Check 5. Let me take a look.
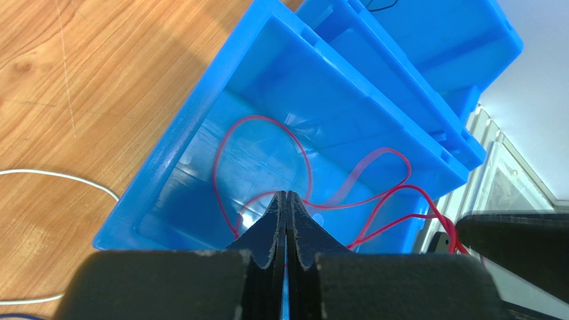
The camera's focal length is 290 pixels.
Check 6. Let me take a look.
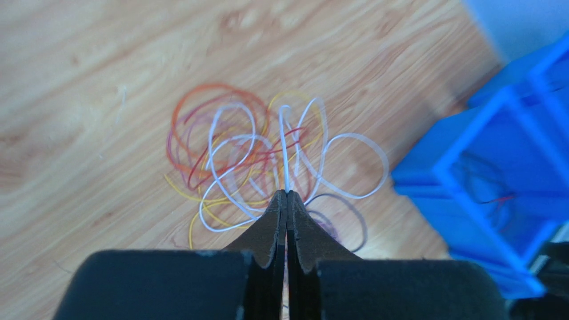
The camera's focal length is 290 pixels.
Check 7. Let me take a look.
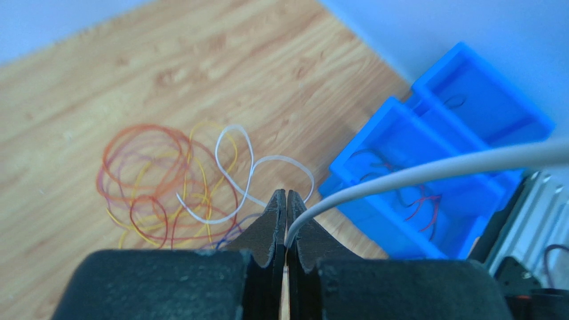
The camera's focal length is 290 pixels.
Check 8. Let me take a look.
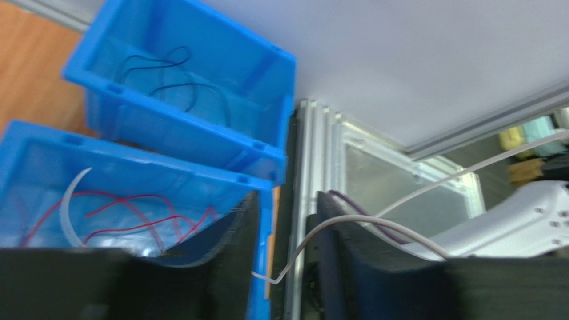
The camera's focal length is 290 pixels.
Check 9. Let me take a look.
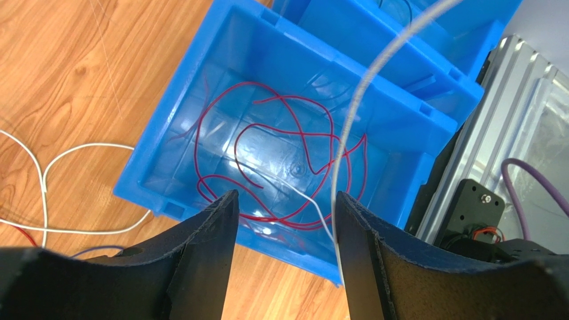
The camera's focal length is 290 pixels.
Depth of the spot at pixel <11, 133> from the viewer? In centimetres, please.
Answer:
24.8
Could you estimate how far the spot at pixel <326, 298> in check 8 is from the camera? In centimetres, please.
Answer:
10.3
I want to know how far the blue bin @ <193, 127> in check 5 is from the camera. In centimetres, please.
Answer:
13.4
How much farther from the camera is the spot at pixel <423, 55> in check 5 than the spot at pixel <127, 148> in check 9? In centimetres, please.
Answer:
7.5
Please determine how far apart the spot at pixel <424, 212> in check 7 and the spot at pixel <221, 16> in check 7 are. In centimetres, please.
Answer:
50.4
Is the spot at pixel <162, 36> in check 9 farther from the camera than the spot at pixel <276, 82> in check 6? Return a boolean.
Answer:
false
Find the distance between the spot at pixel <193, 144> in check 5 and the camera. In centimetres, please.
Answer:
23.8
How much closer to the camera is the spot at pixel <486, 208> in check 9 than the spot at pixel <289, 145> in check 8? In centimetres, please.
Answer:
13.4
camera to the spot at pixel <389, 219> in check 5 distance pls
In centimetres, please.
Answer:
29.6
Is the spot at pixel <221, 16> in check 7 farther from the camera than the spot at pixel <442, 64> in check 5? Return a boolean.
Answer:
true
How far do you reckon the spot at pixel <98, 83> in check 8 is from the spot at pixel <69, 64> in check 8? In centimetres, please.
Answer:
2.3
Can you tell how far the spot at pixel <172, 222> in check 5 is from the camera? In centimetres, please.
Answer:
22.5
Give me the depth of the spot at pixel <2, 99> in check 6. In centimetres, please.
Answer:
30.7
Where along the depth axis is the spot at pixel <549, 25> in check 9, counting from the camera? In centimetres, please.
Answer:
36.0
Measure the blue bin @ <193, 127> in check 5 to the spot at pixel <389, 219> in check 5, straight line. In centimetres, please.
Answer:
23.2
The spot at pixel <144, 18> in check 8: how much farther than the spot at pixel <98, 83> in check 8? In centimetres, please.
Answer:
10.1
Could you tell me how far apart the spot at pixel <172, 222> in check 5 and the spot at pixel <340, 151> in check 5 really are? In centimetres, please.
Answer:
15.8
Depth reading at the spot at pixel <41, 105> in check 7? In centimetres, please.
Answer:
40.9
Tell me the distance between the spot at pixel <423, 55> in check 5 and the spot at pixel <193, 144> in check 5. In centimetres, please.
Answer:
28.7
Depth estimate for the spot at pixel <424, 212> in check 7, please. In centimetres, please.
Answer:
47.8
